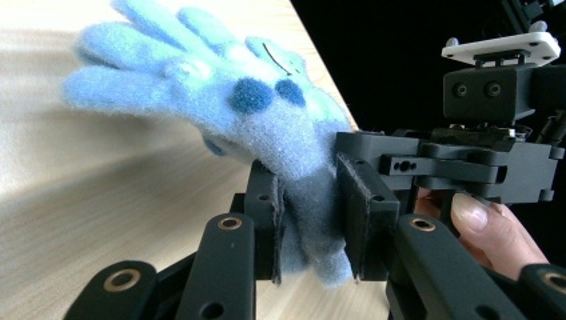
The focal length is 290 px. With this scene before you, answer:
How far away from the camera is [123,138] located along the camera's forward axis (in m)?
0.15

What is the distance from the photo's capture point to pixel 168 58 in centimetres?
8.7

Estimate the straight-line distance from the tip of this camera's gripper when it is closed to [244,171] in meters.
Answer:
0.10

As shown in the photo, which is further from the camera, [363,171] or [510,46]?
[510,46]

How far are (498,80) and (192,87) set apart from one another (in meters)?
0.17

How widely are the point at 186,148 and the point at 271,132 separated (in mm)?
106

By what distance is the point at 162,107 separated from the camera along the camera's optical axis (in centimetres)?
8.1

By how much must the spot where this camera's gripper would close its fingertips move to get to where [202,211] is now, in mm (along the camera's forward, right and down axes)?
(53, -56, 22)

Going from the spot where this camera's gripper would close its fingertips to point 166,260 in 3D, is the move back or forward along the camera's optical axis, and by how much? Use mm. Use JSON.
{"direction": "forward", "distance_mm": 26}

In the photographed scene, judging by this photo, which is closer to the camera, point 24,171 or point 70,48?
point 24,171

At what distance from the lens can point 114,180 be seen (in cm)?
13.5

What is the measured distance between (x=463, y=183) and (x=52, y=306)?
0.589 feet

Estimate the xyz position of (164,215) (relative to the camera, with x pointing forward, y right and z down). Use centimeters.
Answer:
(14.8, -6.1, 2.8)

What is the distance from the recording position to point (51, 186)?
0.12 metres

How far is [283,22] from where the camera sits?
37.0 centimetres

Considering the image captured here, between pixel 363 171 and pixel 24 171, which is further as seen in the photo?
pixel 24 171

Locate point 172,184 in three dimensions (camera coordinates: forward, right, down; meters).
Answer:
(0.159, -0.061, 0.013)

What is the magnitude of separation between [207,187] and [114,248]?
0.06 meters

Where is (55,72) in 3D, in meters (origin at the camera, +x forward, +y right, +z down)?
(0.134, -0.106, -0.041)

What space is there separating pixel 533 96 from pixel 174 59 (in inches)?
7.59

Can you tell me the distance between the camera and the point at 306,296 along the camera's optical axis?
0.20m

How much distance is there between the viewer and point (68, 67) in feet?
0.46

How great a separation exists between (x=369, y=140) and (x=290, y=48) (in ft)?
0.91

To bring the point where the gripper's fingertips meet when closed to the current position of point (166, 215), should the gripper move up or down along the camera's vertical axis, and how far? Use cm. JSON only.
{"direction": "down", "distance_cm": 2.1}

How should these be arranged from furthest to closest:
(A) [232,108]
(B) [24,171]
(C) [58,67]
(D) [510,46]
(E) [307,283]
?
(E) [307,283]
(D) [510,46]
(C) [58,67]
(B) [24,171]
(A) [232,108]

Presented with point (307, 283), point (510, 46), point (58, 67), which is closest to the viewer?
point (58, 67)

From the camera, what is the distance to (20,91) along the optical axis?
0.12 meters
